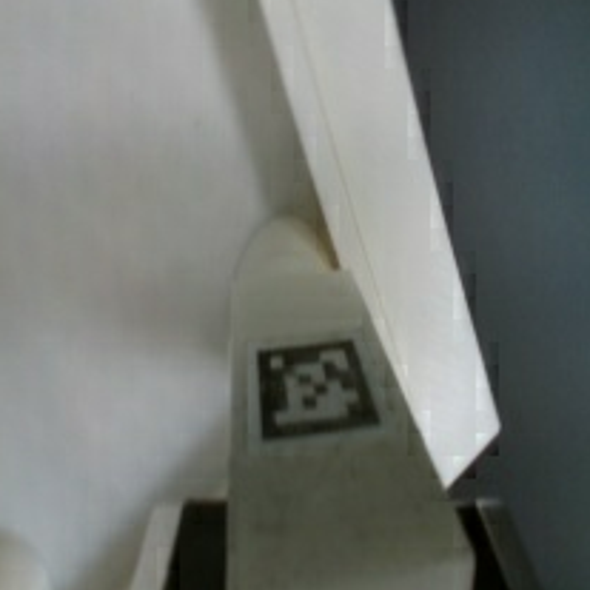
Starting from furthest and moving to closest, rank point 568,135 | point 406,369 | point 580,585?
point 580,585, point 568,135, point 406,369

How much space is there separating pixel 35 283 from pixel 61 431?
0.029 meters

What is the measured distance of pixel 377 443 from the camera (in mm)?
70

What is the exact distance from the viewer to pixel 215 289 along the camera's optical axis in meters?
0.144

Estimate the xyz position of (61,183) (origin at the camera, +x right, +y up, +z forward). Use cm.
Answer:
(-7.0, 1.9, 13.5)

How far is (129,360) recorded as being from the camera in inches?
5.77

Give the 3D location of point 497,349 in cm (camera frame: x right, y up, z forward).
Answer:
(7.2, -1.1, 15.9)

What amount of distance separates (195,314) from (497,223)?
101 millimetres

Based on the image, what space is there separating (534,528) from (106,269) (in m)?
0.165

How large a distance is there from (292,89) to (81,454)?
0.330 feet

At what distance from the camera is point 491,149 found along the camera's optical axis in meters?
0.146

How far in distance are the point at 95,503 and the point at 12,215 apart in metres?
0.059

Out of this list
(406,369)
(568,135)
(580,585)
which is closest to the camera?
(406,369)

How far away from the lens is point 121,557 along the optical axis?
0.522 ft

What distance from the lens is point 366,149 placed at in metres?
0.113

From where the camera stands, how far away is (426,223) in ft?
0.386

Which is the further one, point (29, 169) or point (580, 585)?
point (580, 585)

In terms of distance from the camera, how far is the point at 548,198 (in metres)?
0.150

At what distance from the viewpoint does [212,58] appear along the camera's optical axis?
13.2 centimetres

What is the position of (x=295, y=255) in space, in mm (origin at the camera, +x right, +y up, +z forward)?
(0, 6, 127)

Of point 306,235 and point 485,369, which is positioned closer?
point 306,235

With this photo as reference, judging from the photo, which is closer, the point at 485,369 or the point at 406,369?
the point at 406,369

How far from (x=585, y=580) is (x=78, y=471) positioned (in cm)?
19.5
